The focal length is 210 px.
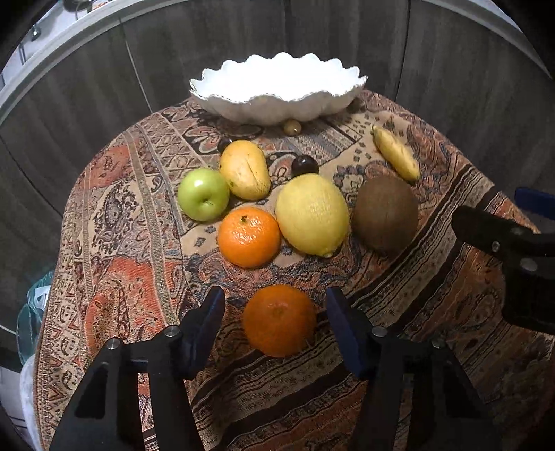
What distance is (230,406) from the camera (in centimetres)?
11.0

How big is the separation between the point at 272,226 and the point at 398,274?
0.358 ft

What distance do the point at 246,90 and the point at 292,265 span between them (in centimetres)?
35.3

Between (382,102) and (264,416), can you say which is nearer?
(264,416)

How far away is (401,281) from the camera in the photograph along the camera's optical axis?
150 millimetres

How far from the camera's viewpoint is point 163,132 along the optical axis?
30.2cm

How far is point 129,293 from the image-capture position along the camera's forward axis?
157 mm

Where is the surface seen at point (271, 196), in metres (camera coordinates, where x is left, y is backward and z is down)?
(0.003, -0.205, -0.037)

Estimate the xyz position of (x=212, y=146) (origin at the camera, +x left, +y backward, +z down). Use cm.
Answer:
(8.5, -26.2, -12.0)

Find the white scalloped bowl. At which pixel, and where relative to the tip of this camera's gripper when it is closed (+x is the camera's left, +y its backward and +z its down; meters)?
(278,104), offset (-0.003, -0.079, -0.183)

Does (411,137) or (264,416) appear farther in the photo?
(411,137)

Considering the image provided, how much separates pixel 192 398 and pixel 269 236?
130 mm

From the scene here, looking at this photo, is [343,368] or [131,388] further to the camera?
[343,368]

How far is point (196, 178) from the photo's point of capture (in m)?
0.17

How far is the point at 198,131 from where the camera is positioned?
0.29 meters

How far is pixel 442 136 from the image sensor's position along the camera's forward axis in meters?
0.23

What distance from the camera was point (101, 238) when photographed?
7.52 inches

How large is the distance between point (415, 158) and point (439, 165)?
0.04 m
